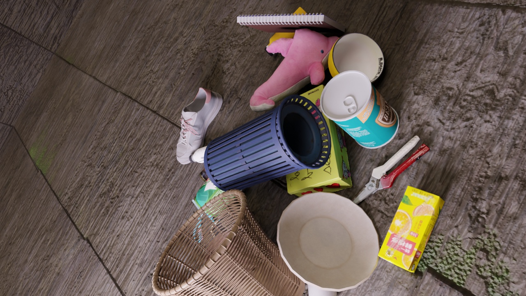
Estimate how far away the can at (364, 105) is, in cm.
72.8
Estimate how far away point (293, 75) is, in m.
0.81
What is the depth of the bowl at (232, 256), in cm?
84.4
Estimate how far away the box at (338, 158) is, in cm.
81.2
